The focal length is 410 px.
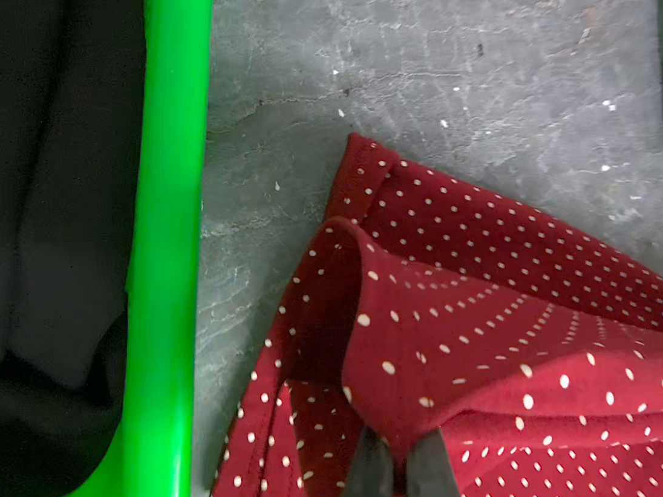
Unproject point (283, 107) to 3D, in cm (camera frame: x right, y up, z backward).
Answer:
(-2.7, 7.9, -24.0)

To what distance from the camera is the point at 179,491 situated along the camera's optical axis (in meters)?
0.14

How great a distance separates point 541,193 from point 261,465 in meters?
0.24

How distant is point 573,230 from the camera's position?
0.873ft

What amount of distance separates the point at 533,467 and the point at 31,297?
274 millimetres

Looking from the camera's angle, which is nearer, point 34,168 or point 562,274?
point 34,168

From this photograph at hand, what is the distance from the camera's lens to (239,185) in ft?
0.77

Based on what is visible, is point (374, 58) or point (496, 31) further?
point (496, 31)

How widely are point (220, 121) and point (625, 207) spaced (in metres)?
0.31

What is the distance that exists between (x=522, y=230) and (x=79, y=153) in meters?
0.24

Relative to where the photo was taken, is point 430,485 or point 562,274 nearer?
point 430,485

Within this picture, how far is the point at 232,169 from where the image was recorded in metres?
0.23

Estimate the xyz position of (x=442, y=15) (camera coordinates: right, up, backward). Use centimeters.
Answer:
(7.9, 15.6, -26.6)

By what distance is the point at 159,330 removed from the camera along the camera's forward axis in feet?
0.44

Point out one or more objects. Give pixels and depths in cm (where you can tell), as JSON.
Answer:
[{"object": "red polka-dot skirt", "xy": [576, 420]}, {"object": "green basket", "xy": [173, 107], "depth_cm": 13.6}]

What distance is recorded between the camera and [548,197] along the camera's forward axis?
0.924 ft

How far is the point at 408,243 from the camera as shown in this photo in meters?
0.24

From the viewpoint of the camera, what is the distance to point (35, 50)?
0.18 m
